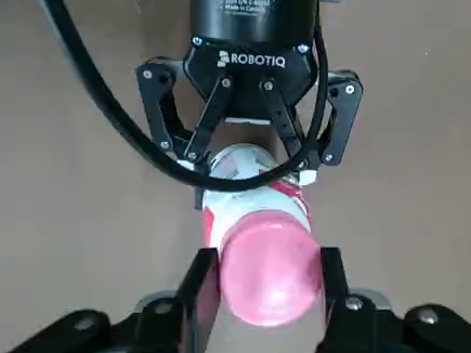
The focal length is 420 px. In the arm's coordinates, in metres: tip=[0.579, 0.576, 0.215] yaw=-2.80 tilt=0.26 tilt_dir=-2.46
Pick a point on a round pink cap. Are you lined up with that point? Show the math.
Round pink cap: at (271, 261)
Going straight down, the gripper lands at: (269, 260)
Error right in the picture ≈ 0.000 m
Error up in the picture ≈ 0.000 m
Picture right, in the arm's axes = (cos(yaw), sin(yaw)) = (cos(-2.80), sin(-2.80)) = (-0.942, -0.335)
Picture up, in the arm's axes = (-sin(yaw), cos(yaw)) = (0.335, -0.942)
Move = error right × picture right + error up × picture up = 0.000 × (-0.942, -0.335) + 0.000 × (0.335, -0.942) = (0.000, 0.000) m
Target = tip + move = (0.579, 0.576) + (0.000, 0.000) = (0.579, 0.576) m
Distance to move = √(0.000² + 0.000²) = 0.000 m
Lined up (within 0.02 m)? 0.000 < 0.02, so yes
